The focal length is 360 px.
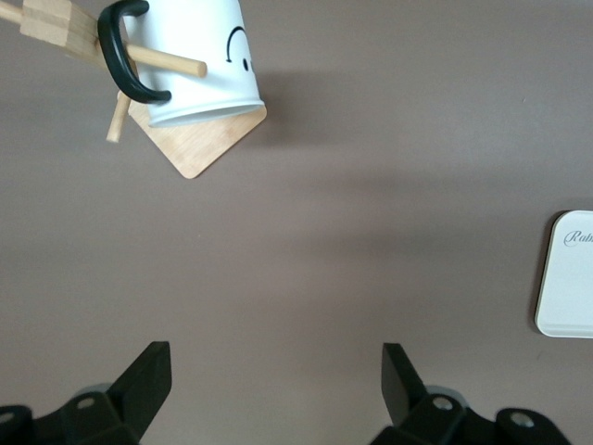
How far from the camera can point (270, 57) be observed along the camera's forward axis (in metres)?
0.523

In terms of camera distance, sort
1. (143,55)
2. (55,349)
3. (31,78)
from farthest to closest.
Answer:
1. (55,349)
2. (31,78)
3. (143,55)

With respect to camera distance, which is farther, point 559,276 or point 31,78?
point 559,276

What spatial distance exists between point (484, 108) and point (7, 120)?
0.716 m

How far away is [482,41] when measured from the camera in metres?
0.530

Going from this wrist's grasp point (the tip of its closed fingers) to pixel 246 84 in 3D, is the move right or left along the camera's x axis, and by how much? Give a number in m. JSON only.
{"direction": "left", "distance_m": 0.029}

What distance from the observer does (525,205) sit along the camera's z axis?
579mm

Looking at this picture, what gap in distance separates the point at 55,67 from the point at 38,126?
90mm

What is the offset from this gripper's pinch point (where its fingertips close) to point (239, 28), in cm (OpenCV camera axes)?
(-3.3, -20.6, 9.5)

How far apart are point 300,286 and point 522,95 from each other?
0.455 metres

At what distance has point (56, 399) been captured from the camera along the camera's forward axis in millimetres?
613

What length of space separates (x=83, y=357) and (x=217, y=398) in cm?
23.5

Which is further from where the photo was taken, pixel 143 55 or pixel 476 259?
pixel 476 259

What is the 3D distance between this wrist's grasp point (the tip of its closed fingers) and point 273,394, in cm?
51.8

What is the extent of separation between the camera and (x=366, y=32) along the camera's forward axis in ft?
1.712

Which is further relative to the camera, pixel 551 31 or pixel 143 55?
pixel 551 31

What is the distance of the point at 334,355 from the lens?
2.022 ft

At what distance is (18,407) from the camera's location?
10.2 cm

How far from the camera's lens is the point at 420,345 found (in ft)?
2.029

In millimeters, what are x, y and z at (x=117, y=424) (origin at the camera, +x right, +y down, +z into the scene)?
(-46, 50, 90)

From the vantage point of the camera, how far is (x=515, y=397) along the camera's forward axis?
645mm

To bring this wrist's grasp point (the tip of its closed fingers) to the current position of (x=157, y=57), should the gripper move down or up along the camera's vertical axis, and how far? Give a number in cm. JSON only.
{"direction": "up", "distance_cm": 16.9}

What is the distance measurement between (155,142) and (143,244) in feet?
0.529

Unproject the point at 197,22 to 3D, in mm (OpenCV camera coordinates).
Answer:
(-68, -136, 239)

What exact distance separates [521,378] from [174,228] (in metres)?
0.657

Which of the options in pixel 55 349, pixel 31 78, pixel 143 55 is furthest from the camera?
pixel 55 349

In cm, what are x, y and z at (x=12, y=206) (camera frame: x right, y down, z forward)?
(-44.4, -3.1, 55.0)
